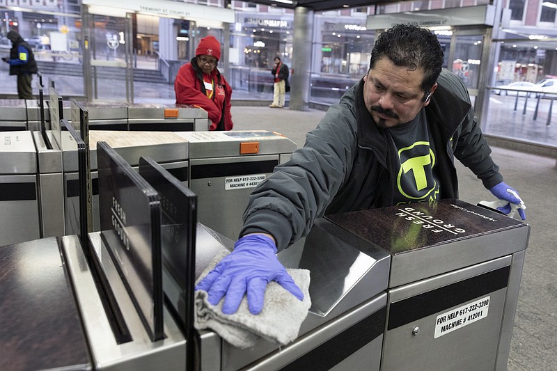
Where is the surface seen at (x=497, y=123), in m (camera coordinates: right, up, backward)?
(4.06, 1.15, -8.64)

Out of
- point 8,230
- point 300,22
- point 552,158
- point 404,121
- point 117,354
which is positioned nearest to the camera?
point 117,354

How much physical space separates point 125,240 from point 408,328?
701 millimetres

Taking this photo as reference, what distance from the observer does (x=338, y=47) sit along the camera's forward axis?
41.6ft

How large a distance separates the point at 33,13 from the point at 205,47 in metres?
7.81

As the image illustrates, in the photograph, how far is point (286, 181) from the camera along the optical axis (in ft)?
3.72

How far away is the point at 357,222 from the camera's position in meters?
1.24

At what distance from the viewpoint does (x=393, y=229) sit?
1.19 m

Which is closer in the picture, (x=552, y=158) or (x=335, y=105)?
(x=335, y=105)

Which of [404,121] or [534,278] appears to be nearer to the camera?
[404,121]

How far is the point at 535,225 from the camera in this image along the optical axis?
3832 millimetres

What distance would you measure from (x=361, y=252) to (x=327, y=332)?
21 centimetres

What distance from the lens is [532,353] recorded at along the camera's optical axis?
203 centimetres

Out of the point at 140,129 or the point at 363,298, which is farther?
the point at 140,129

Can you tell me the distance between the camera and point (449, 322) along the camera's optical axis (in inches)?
47.2

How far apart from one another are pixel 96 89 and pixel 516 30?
27.5 feet

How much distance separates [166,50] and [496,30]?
7.49 m

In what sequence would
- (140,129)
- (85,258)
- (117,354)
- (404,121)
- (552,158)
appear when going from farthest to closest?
(552,158), (140,129), (404,121), (85,258), (117,354)

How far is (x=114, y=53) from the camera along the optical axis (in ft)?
33.3

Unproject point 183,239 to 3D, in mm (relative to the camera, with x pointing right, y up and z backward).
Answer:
(-141, -81, -692)

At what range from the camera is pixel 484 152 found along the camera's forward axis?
1951 mm

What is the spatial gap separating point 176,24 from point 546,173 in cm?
866

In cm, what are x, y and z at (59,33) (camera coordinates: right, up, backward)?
(-464, 321, -988)
